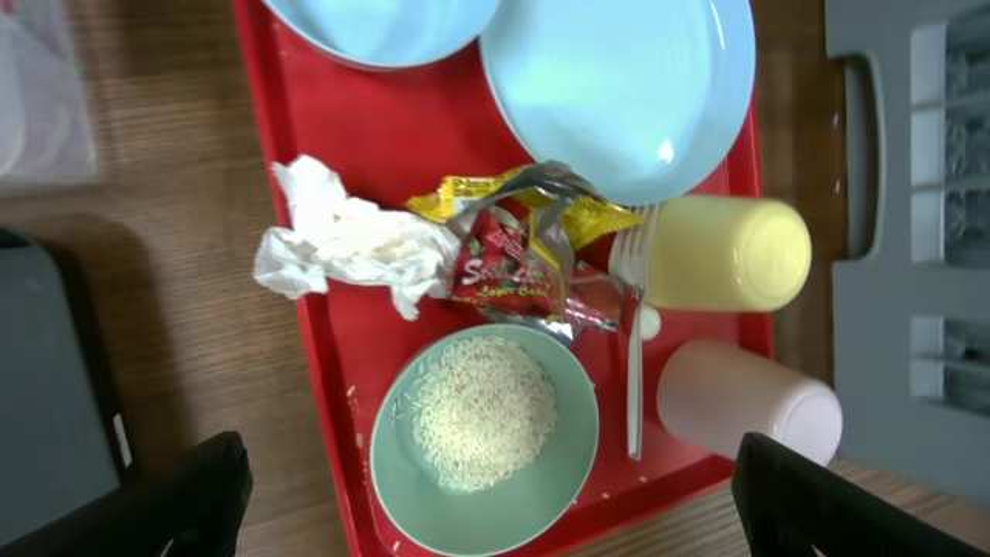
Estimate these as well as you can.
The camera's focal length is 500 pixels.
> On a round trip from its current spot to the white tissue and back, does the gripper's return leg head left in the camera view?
no
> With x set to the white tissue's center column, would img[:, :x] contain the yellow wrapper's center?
no
